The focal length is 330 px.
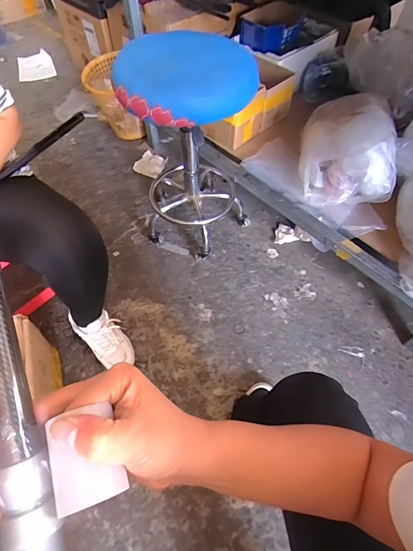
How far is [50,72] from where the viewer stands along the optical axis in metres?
1.703

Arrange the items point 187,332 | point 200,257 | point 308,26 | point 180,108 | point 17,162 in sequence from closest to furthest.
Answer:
point 180,108, point 17,162, point 187,332, point 200,257, point 308,26

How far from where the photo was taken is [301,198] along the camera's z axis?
1.045m

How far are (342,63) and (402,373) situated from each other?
1.062 metres

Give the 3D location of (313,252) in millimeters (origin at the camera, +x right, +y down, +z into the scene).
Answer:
(358, -76, 1111)

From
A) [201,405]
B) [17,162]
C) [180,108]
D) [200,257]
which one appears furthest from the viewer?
[200,257]

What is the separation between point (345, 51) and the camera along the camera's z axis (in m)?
1.207

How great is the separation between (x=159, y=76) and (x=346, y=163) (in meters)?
0.549

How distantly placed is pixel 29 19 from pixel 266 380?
2.423m

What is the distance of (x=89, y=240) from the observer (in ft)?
2.125

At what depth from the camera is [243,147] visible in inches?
46.26

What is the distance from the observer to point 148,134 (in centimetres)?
133.0

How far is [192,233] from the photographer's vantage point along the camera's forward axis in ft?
3.769

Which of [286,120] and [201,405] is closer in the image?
[201,405]

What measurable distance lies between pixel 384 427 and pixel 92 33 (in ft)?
5.918

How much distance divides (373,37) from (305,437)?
1.321 meters

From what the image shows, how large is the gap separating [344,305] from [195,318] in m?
0.464

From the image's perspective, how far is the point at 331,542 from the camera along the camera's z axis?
15.57 inches

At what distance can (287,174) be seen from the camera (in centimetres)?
113.7

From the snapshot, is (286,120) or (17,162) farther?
(286,120)

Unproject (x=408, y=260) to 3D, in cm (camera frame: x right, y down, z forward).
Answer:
(57.2, -4.3, 93.8)

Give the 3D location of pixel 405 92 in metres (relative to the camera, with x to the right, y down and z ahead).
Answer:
(0.693, -0.639, 1.157)

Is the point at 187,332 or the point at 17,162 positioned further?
the point at 187,332
